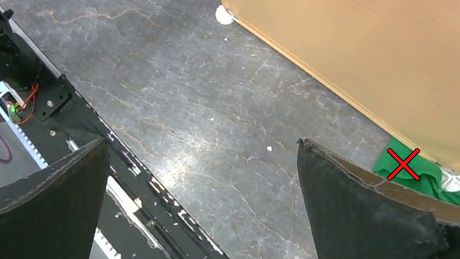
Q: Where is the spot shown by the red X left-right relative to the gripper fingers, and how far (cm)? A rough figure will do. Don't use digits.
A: right by twenty-six centimetres
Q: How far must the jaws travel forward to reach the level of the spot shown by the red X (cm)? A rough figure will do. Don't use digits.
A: fifteen centimetres
